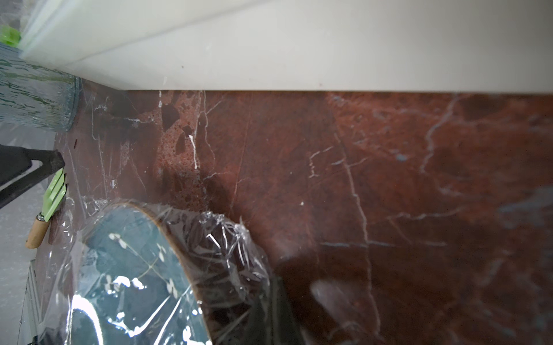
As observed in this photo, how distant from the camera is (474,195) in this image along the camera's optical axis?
0.063 meters

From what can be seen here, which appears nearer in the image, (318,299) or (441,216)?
(441,216)

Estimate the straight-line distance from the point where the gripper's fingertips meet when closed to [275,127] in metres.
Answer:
0.075

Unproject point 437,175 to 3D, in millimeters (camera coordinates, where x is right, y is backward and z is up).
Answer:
(59, -68, -1)

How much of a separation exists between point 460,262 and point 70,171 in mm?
507

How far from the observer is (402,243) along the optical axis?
73 mm

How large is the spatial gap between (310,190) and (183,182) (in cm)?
10.4

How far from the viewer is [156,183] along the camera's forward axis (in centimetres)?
17.4

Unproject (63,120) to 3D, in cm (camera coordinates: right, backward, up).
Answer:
(-36.8, -34.5, 8.8)

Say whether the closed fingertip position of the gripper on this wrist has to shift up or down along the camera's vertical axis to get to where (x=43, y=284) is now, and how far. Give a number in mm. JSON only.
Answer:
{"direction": "down", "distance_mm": 165}

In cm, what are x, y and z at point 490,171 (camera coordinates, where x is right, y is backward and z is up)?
(7.0, -6.1, 0.1)

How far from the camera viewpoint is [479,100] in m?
0.064

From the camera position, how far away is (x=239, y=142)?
0.122m

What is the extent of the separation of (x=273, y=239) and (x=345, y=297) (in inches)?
1.60

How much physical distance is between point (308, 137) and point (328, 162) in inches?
0.62

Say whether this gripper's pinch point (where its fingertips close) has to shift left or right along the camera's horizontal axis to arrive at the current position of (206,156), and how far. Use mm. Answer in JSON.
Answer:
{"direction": "left", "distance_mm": 46}

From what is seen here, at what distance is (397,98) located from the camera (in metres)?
0.077

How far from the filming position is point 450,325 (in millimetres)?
64

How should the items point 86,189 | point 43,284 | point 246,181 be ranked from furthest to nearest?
1. point 43,284
2. point 86,189
3. point 246,181

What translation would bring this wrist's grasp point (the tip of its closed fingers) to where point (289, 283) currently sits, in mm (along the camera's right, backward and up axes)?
(9, -2, -1)

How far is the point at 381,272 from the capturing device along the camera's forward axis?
2.98 inches

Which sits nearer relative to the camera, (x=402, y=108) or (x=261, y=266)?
(x=402, y=108)

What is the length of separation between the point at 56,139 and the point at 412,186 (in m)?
0.641

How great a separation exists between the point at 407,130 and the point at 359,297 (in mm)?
65

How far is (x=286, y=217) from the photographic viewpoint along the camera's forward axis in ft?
0.329

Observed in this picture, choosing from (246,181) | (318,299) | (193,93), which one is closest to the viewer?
(318,299)

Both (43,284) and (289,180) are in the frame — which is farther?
(43,284)
